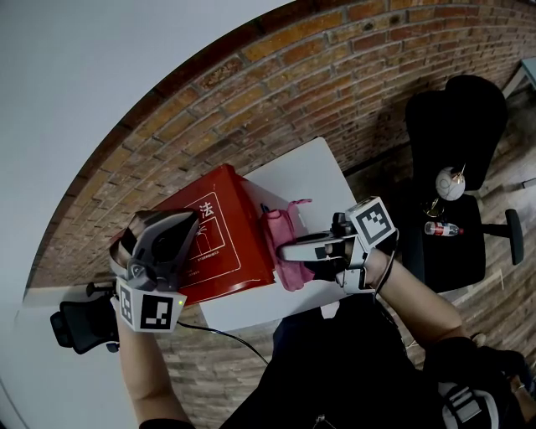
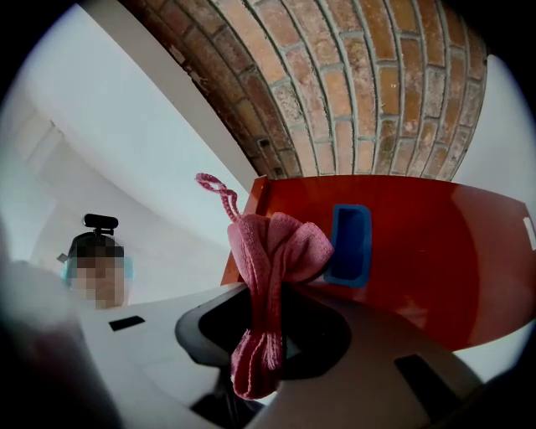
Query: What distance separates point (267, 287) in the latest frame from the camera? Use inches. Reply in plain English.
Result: From the lens, point (267, 287) in the latest frame is about 3.7 inches away.
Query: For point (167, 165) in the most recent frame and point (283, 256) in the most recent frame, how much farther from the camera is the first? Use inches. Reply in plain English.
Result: The camera's distance to point (167, 165) in the most recent frame is greater than its distance to point (283, 256) in the most recent frame by 10.9 inches.
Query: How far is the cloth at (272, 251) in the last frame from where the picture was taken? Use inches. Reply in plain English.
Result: The depth at the cloth at (272, 251) in the last frame is 4.1 inches.
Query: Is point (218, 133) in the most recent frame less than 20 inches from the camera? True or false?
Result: True
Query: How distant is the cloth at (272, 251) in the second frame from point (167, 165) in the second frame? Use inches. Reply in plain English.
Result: A straight line from point (167, 165) in the second frame to the cloth at (272, 251) in the second frame would be 20.4 inches long.
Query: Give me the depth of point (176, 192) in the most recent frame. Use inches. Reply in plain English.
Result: Seen from the camera, point (176, 192) in the most recent frame lies at a depth of 23.2 inches.
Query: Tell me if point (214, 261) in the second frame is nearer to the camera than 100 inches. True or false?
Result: True
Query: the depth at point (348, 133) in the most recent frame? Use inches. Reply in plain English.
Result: The camera is separated from point (348, 133) in the most recent frame by 10.0 inches.
